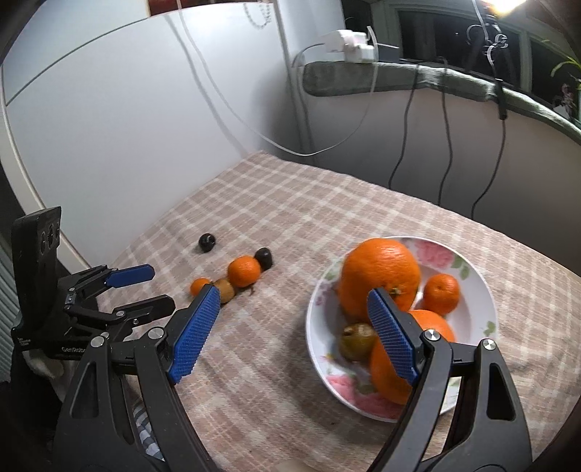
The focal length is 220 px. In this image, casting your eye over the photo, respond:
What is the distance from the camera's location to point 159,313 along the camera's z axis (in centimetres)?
14.9

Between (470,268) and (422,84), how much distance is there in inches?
12.52

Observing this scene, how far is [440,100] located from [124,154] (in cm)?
56.8

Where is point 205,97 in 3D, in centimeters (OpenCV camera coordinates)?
(-17.4, -26.6, 36.8)

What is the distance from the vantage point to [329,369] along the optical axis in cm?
14.1

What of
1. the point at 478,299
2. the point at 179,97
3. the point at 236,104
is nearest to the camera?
the point at 478,299

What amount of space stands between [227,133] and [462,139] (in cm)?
47.5

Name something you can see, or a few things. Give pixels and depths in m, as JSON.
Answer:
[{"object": "small mandarin", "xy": [441, 294], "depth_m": 0.156}, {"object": "flowered white plate", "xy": [476, 297], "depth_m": 0.151}, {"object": "brownish kiwi", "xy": [357, 341], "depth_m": 0.144}]

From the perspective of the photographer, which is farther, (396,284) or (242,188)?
(242,188)

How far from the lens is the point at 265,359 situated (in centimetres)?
17.8

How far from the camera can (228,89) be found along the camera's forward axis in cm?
39.5

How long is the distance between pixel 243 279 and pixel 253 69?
456mm

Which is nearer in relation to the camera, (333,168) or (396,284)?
(396,284)

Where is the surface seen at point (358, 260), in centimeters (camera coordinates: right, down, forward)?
(5.1, 2.4, 16.7)

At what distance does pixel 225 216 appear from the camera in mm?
349

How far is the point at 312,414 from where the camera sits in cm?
13.4

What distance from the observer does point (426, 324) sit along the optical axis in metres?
0.114

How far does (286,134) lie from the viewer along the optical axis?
568 mm
